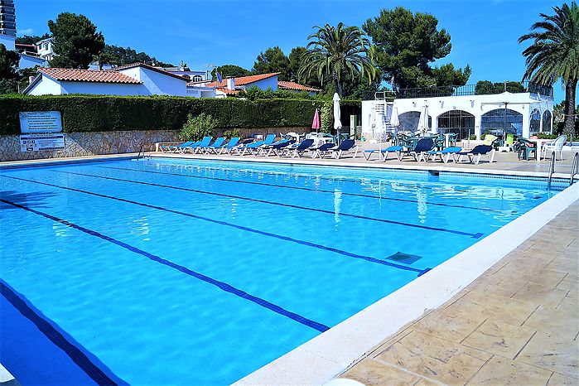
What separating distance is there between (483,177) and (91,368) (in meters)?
10.7

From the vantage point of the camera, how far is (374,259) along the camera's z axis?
230 inches

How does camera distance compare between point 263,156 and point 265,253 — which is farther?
point 263,156

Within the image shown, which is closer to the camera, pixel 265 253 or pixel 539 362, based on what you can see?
pixel 539 362

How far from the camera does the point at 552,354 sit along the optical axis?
9.05ft

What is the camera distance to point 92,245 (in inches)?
268

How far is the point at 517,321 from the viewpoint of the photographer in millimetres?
3207

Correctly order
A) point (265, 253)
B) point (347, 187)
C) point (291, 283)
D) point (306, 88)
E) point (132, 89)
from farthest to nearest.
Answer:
point (306, 88)
point (132, 89)
point (347, 187)
point (265, 253)
point (291, 283)

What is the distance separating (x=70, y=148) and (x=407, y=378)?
2224 cm

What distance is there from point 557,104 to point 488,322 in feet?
132

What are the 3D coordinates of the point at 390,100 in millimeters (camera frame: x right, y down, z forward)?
(6961, -6362, 32188)

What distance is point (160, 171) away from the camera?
16.4 metres

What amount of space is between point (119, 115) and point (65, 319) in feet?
66.4

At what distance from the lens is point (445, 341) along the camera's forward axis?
9.61 feet

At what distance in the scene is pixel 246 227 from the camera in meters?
7.71

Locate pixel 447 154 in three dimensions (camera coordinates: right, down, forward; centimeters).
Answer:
(499, -121, 1473)

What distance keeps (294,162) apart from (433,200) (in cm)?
705

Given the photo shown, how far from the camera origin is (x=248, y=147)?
20219 millimetres

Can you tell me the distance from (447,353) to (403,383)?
466 millimetres

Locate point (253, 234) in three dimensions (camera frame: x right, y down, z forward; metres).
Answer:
(-0.55, 0.65, 7.21)

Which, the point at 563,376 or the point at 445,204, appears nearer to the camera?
the point at 563,376

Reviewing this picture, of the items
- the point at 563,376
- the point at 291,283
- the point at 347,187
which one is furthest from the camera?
the point at 347,187

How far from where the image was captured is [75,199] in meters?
11.0
